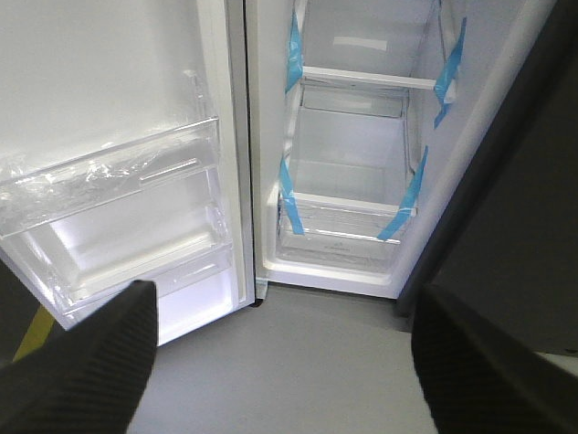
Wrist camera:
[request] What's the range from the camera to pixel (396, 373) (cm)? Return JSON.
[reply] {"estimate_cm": 109.7}
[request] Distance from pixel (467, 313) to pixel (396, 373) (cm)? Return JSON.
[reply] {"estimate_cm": 108.1}
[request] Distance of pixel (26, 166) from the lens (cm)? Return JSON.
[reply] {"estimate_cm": 52.3}
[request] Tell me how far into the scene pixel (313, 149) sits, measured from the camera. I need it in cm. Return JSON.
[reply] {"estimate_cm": 126.7}
